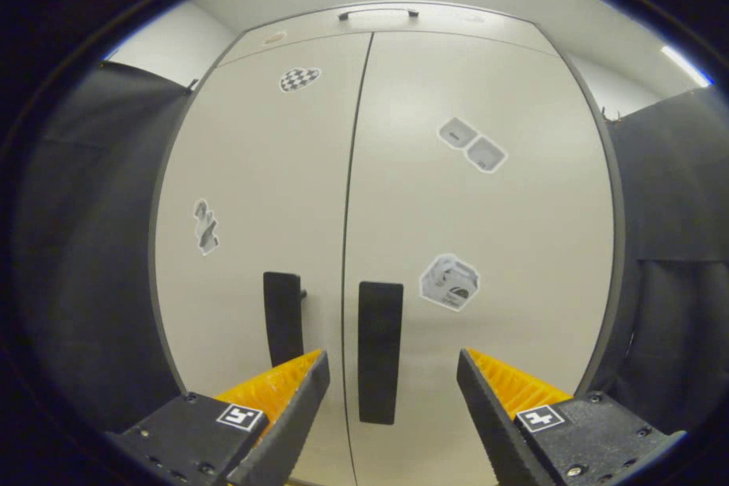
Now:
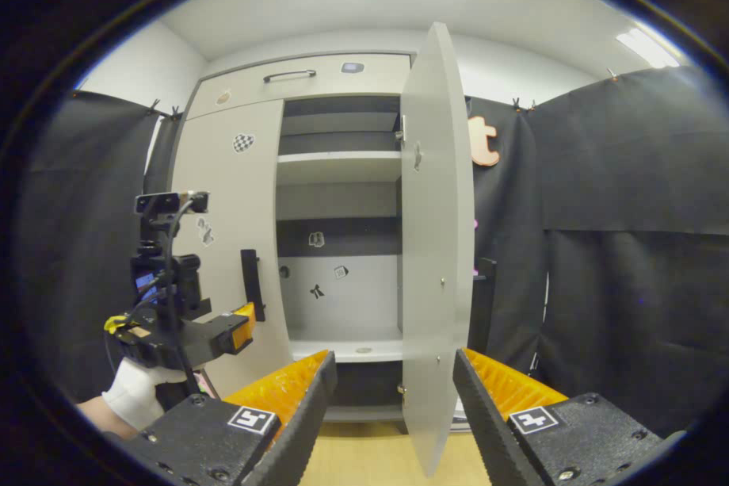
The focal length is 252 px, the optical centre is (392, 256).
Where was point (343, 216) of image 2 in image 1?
hidden
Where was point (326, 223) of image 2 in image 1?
hidden
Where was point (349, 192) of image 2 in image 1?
hidden
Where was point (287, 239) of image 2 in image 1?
hidden
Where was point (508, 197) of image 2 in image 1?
hidden
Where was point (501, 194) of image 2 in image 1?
hidden
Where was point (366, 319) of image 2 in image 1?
hidden
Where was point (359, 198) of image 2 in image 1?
hidden
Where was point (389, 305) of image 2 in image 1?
hidden
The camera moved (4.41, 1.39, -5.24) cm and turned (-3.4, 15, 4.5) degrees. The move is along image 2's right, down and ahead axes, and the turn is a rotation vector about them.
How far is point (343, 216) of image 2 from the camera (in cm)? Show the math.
In image 1: hidden, so can't triangulate
Depth by eye ≈ 42.0 cm
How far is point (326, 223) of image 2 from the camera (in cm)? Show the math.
In image 1: hidden, so can't triangulate
Depth by eye ≈ 41.6 cm
